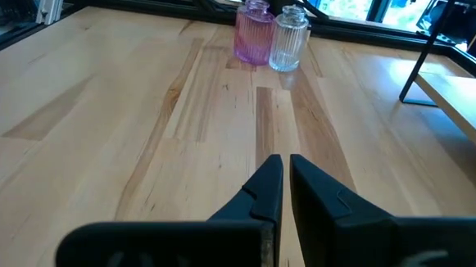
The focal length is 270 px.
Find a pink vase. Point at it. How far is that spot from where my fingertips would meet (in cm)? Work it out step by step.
Where the fingertips would meet: at (289, 165), depth: about 10.9 cm
Pink vase: at (255, 28), depth: about 37.0 cm
Ahead = object depth - fingertip depth = 37.0 - 10.9 = 26.1 cm
Right of the fingertips: about -2.2 cm
Down from the fingertips: about -14.6 cm
Straight-line distance = sqrt(ahead^2 + right^2 + down^2) = sqrt(26.1^2 + (-2.2)^2 + (-14.6)^2) = 30.0 cm
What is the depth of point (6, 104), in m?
0.25
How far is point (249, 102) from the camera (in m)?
0.31
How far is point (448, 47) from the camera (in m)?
0.55
